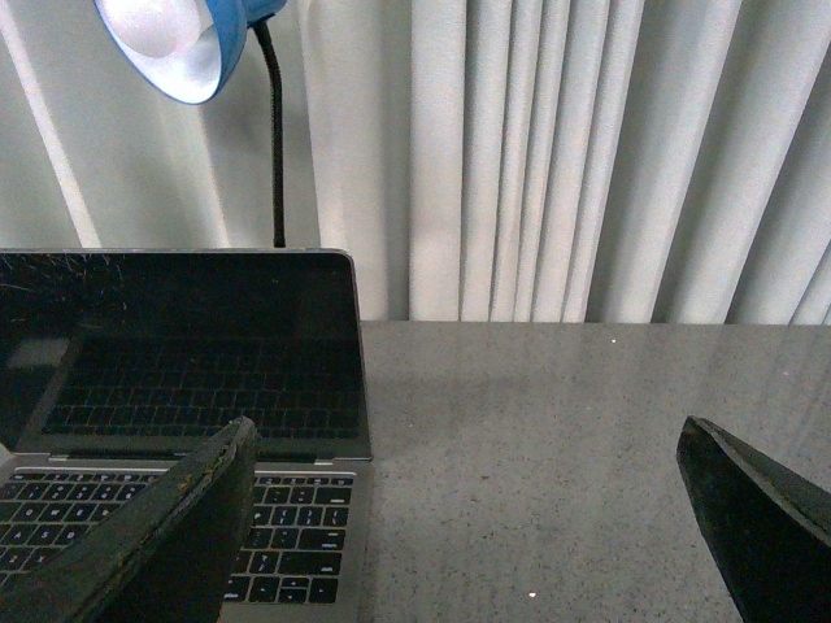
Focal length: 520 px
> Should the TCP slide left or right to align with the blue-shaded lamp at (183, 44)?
Left
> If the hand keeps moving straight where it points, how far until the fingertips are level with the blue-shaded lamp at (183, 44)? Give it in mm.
About 313 millimetres
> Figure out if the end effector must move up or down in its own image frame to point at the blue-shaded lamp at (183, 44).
Up
